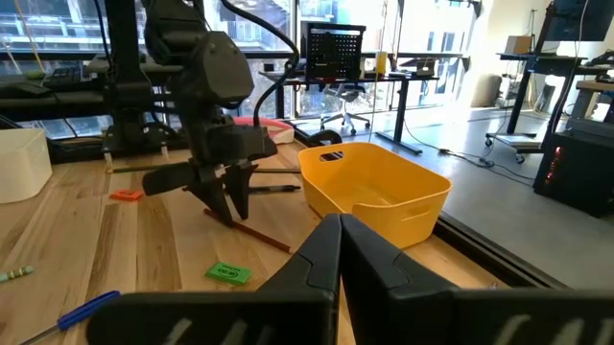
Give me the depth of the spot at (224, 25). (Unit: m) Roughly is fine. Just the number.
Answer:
3.2
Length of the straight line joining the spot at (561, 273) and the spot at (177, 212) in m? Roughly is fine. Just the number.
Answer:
2.0
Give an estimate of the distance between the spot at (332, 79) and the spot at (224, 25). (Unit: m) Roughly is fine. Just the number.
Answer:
1.4
